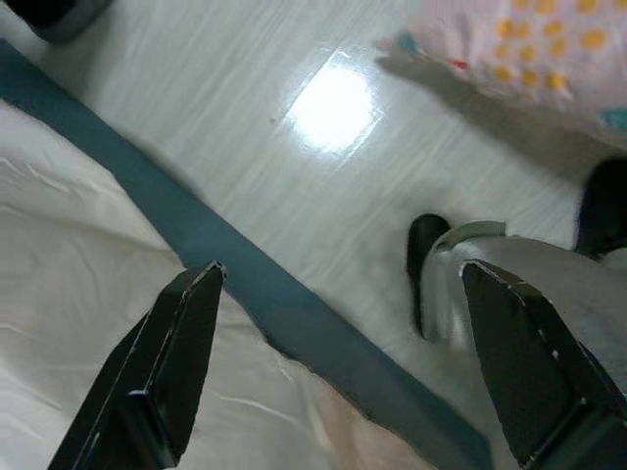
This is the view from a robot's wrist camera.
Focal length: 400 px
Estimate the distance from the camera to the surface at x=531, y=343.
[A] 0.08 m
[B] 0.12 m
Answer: A
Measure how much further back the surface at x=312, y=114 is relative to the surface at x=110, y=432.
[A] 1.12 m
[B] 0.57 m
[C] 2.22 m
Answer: B
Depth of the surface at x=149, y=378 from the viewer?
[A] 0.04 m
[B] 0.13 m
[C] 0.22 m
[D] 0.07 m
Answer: D
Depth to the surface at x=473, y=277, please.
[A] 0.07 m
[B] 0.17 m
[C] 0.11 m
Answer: C
